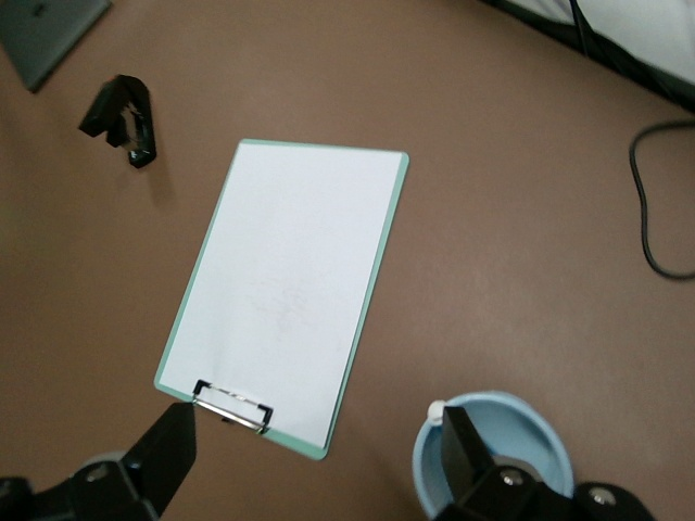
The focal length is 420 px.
the spot at pixel [518, 325] distance to camera (m) = 0.348
estimated depth of the spot at pixel [329, 312] (m) = 0.412
the spot at pixel [468, 42] vs the spot at pixel [375, 389] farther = spot at pixel [468, 42]
dist the spot at pixel [375, 389] to the spot at pixel [518, 325] (m) = 0.136
the spot at pixel [393, 297] distance from viewpoint (m) = 0.393
camera range to the spot at pixel [345, 496] (m) = 0.360
the spot at pixel [315, 371] depth (from camera) (m) = 0.400
